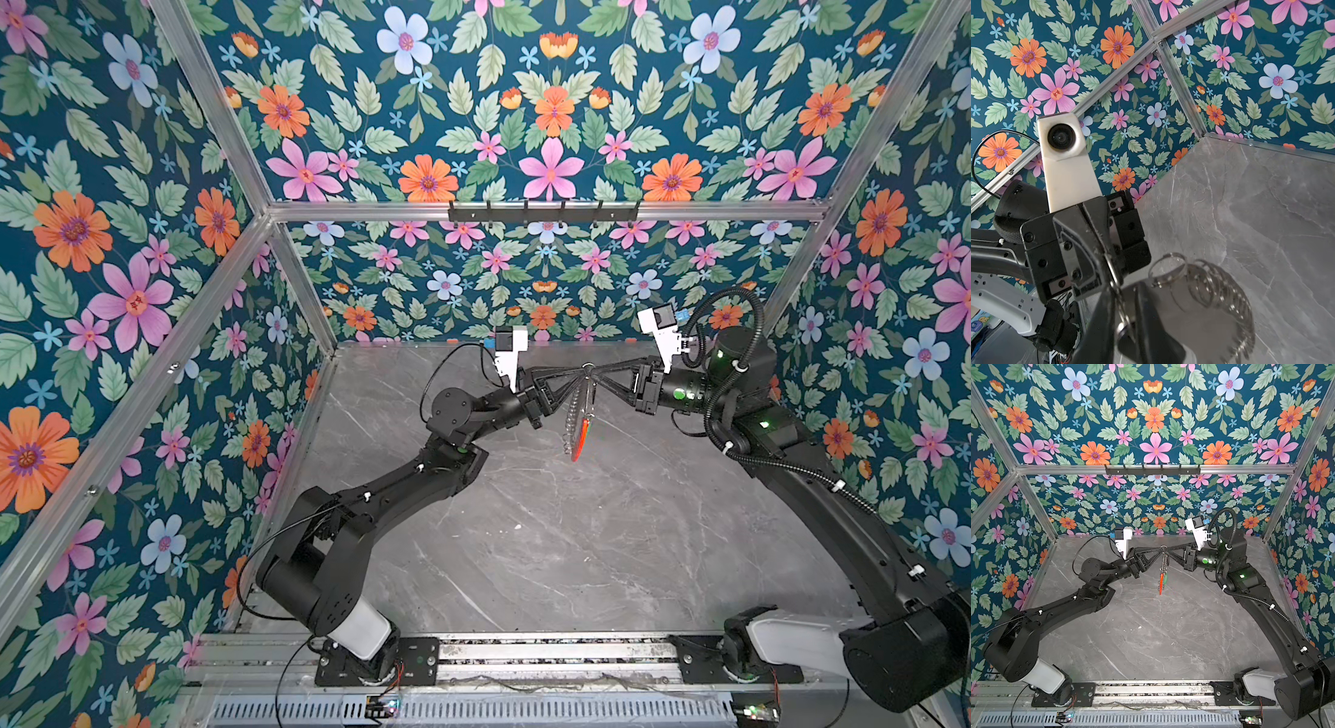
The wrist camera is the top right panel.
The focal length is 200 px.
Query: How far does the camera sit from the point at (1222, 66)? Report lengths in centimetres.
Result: ~61.9 centimetres
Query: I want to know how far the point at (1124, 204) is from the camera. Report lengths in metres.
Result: ~0.206 metres
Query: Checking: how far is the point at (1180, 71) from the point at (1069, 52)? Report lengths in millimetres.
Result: ~402 millimetres
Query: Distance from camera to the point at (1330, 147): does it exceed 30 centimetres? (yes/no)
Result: yes
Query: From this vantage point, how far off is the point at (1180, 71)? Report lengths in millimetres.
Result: ~772 millimetres
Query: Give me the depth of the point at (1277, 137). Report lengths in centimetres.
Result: ~65.2 centimetres
